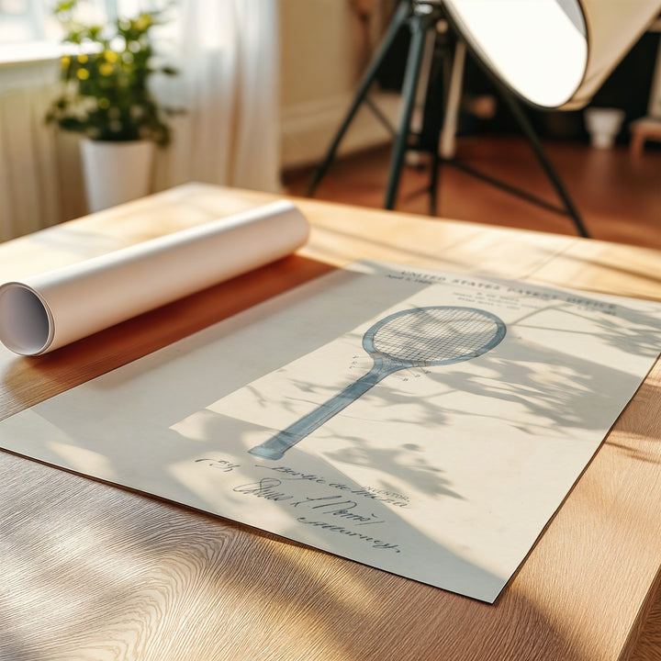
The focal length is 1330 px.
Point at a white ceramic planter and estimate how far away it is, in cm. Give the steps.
Location: (116, 172)
Opposite edges: (85, 186), (153, 152)
Apparent size = √((153 - 85)² + (186 - 152)²) = 76 px
Actual size ≈ 18.0 cm
Depth = focal length × actual size / apparent size = 1330 × 18.0 / 76 = 315.0 cm
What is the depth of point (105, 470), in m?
1.30
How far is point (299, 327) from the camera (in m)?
1.57
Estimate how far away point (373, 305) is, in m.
1.62
